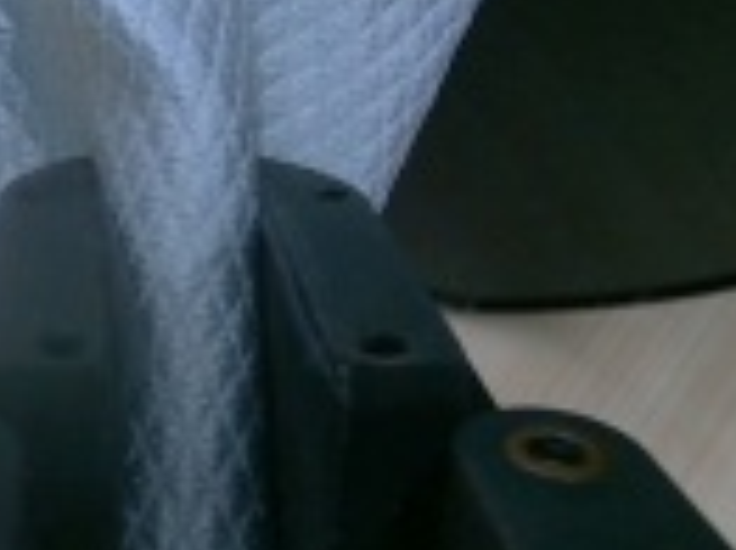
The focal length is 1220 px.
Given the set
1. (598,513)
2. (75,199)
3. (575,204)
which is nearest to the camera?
(598,513)

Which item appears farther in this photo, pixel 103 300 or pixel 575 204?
pixel 575 204

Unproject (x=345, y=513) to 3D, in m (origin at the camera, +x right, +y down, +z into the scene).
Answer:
(-0.002, 0.015, 0.078)

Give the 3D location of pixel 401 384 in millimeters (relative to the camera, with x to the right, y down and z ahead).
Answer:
(2, 6, 76)

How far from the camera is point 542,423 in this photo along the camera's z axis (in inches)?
3.06

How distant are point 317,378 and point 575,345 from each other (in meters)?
0.179

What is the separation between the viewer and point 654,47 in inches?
7.10

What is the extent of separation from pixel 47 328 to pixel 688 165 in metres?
0.142

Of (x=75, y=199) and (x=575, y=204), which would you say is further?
(x=575, y=204)

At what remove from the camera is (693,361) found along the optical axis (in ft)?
0.869

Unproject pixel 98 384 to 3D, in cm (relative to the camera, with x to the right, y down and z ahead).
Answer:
(-1.7, 0.7, 7.5)

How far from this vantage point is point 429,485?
0.257 ft

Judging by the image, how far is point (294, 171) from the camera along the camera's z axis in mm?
100

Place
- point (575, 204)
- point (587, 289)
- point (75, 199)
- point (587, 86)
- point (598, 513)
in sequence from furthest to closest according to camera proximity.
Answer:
1. point (587, 289)
2. point (575, 204)
3. point (587, 86)
4. point (75, 199)
5. point (598, 513)

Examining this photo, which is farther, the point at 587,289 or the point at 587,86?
the point at 587,289

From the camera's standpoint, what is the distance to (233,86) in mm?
97

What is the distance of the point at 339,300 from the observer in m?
0.083

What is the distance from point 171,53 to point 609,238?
13.9cm

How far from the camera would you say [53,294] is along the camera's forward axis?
0.266ft

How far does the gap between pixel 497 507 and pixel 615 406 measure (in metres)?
0.189

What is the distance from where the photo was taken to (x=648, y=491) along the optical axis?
0.072 metres
